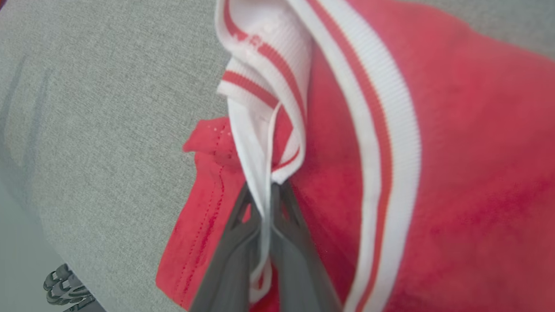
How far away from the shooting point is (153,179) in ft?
0.504

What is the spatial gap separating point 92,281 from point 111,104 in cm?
11.1

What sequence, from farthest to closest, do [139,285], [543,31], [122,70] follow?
[122,70] > [139,285] > [543,31]

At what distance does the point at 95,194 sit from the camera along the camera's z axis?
174mm

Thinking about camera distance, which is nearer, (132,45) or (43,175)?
(132,45)

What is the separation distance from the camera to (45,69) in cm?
21.5

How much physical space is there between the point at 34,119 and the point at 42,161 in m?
0.039

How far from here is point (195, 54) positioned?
157mm

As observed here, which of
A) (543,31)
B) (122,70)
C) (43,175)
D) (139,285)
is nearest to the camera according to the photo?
(543,31)

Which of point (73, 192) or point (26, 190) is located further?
point (26, 190)

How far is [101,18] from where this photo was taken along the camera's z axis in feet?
0.647

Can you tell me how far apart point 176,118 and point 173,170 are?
29 mm

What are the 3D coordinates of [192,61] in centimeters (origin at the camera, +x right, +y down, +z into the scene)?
(-4.8, -5.3, 15.7)

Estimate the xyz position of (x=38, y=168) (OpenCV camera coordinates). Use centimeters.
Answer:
(-18.2, 0.9, 20.3)

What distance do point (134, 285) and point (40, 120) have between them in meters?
0.158

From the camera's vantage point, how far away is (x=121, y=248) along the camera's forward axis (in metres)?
0.158

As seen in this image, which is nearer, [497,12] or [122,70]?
[497,12]

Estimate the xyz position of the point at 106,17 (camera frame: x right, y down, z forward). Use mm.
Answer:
(-122, -99, 195)

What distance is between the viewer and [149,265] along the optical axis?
0.478ft

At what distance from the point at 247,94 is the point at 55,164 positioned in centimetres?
18.4

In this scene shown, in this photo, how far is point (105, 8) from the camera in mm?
198

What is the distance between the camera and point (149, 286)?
0.473ft

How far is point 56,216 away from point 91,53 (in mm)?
119
